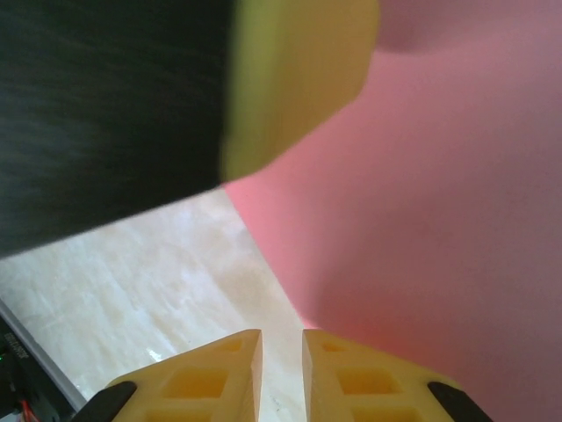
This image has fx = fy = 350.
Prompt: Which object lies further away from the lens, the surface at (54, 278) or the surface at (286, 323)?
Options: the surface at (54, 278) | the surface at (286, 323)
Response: the surface at (54, 278)

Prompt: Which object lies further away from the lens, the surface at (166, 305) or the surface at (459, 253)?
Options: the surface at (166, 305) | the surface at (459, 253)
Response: the surface at (166, 305)

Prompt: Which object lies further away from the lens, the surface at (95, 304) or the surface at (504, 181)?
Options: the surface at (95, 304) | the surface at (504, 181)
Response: the surface at (95, 304)

